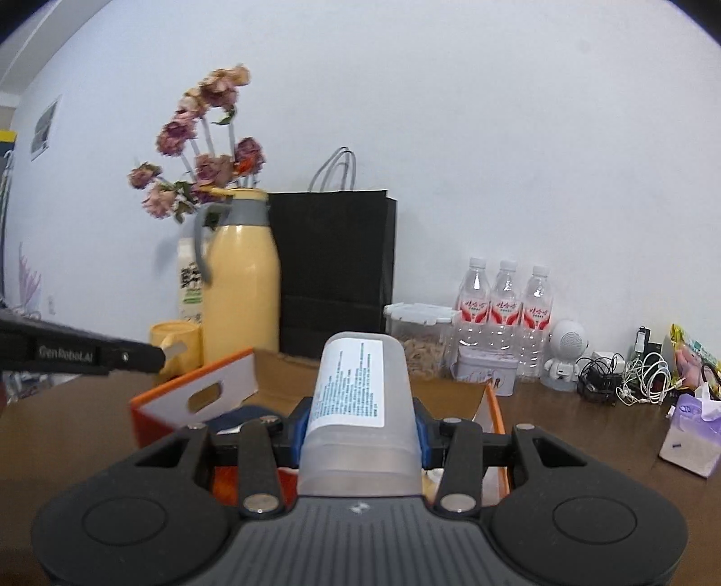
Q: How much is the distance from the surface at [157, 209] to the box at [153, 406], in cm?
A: The real-world distance between the surface at [157, 209] and the box at [153, 406] is approximately 44.3 centimetres.
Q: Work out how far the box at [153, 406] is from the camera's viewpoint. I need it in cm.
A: The z-distance from the camera to the box at [153, 406] is 28.0 centimetres.
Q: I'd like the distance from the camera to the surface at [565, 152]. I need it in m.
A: The z-distance from the camera to the surface at [565, 152] is 0.528 metres.
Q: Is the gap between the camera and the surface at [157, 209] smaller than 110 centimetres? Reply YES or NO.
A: YES
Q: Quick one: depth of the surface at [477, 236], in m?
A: The distance between the lens and the surface at [477, 236] is 0.616 metres.
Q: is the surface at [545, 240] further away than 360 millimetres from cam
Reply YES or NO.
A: YES
